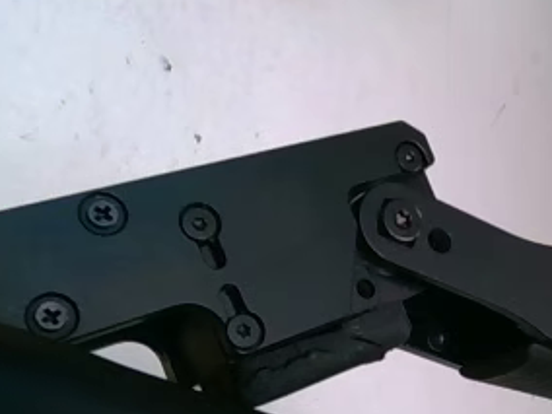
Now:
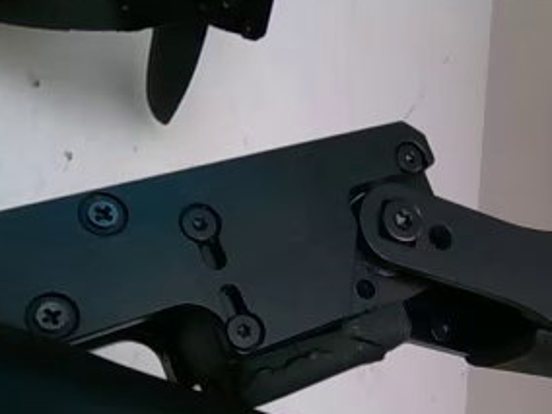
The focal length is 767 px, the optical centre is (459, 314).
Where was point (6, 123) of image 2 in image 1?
[143, 105]
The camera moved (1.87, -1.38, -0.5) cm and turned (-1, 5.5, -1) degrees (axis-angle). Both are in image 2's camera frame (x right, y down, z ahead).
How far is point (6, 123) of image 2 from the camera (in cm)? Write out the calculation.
Same point in image 1: (143, 105)
Lens distortion: small
With the camera's turn undone = (143, 105) rotated by (1, -5.5, 1) degrees = (55, 74)
Shift in x = 55 - 6 = 49 px
Pixels from centre = 55 - 459 = -404 px
Depth = (focal length * move right - pixels from centre * move ahead) / shift = (767 * 1.87 - (-404) * (-0.5)) / 49 = (1434.29 - 202) / 49 = 1232.29 / 49 = 25.1 cm
